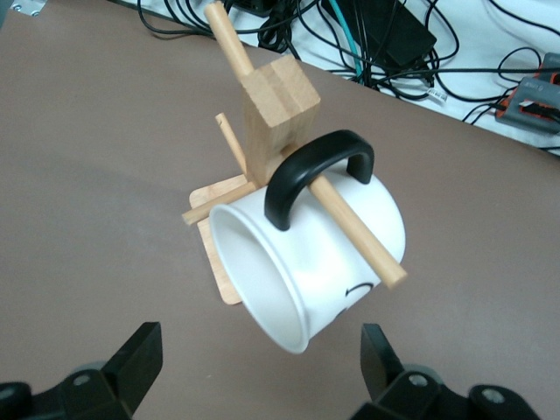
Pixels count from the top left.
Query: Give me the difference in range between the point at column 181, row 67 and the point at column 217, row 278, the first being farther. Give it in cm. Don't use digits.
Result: Seven centimetres.
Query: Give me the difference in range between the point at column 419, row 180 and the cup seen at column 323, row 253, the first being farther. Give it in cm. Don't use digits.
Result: Thirty-three centimetres.
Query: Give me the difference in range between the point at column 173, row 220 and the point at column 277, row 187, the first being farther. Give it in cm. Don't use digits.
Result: Thirty-one centimetres.
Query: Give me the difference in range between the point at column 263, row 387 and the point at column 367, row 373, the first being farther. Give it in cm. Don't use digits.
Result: Twenty-nine centimetres.
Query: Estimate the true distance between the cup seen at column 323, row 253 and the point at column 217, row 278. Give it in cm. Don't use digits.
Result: Thirty centimetres.
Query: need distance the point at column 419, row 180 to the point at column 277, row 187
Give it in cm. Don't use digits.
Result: Forty centimetres.
